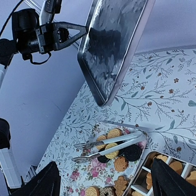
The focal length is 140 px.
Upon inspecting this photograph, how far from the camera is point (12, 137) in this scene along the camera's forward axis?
608 mm

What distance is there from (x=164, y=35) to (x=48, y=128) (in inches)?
28.09

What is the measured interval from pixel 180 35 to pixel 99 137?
1.478 ft

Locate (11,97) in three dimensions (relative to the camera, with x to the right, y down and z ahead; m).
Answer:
(-0.425, -0.002, 0.596)

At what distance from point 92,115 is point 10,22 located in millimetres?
619

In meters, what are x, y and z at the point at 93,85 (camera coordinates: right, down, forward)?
(-0.008, -0.022, 0.241)

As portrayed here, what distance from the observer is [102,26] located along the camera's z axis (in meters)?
0.224

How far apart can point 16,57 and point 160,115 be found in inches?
26.34

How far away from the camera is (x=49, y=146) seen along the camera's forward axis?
0.641 metres

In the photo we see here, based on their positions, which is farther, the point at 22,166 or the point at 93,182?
the point at 22,166

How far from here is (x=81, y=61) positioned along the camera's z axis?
30.2 centimetres

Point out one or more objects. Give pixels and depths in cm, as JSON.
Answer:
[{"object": "box", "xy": [186, 173], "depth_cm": 19.1}, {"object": "lid", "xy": [113, 45], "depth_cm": 18.7}]

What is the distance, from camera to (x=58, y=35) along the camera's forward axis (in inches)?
11.17

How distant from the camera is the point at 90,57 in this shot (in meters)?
0.270

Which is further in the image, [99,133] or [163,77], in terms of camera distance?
[99,133]

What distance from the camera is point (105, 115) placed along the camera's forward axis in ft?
1.632

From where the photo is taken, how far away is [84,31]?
0.909 feet

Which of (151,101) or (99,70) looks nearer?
(99,70)
